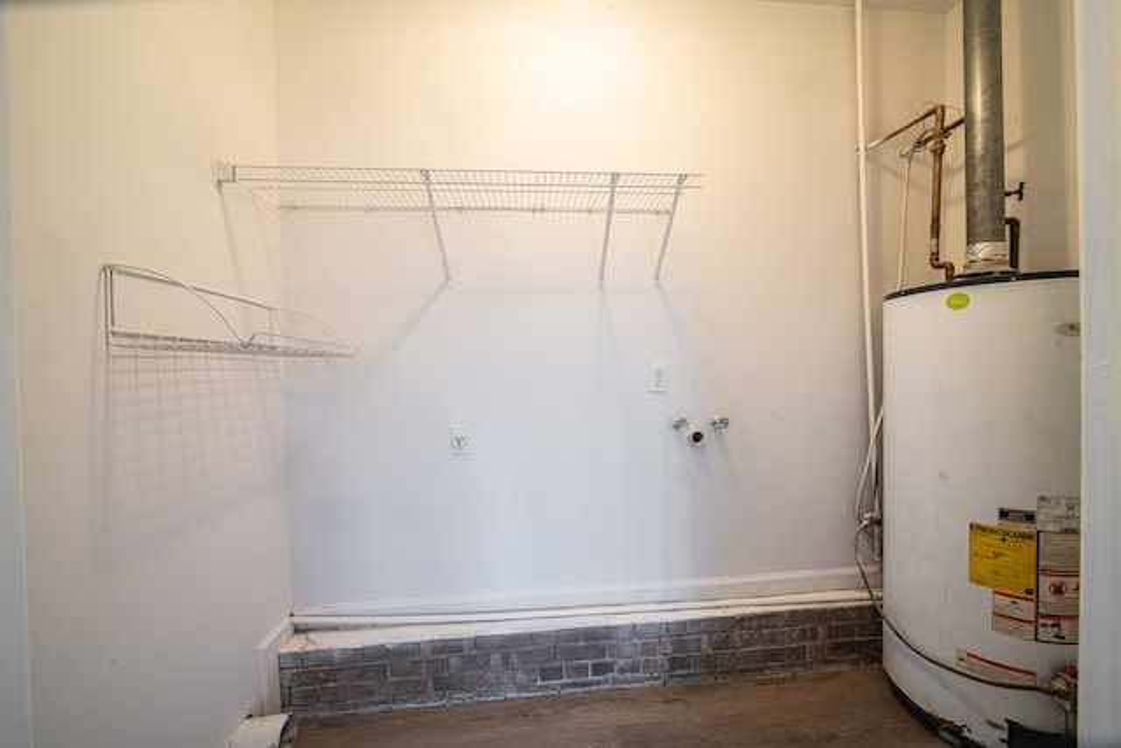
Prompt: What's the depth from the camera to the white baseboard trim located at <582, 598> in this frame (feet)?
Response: around 4.9 feet

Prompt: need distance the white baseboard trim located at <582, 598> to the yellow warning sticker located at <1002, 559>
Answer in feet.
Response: around 3.8 feet

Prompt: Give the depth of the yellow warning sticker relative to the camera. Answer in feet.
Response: around 3.8 feet

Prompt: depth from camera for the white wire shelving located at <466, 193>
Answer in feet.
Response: around 4.7 feet

